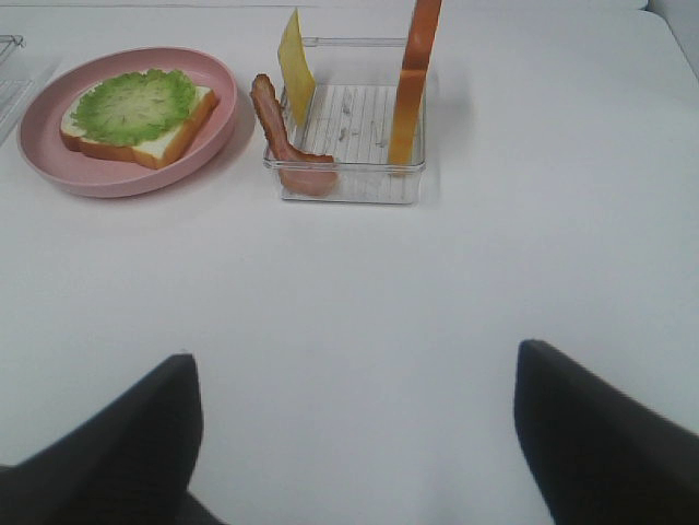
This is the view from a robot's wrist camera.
1. Please report the distance between the lens and point (x=214, y=501). Answer in a sentence.
Point (x=214, y=501) is at a depth of 326 millimetres.
2. Estimate how far from the lens point (x=371, y=410) is. Answer in a sentence.
The photo places point (x=371, y=410) at a depth of 356 millimetres.
3. whether point (x=137, y=436) is farther from the viewer than point (x=272, y=430)
nope
4. Which sits further from the lens, point (x=616, y=350) or point (x=673, y=184)? Answer in a sentence.
Given point (x=673, y=184) and point (x=616, y=350), the farther one from the lens is point (x=673, y=184).
5. dist point (x=502, y=442) to point (x=616, y=350)? Answer in a sentence.
The estimated distance from point (x=616, y=350) to point (x=502, y=442) is 107 millimetres.
6. I want to know how far point (x=502, y=442) is from the camera. Answer in a sentence.
The z-distance from the camera to point (x=502, y=442) is 341 millimetres.
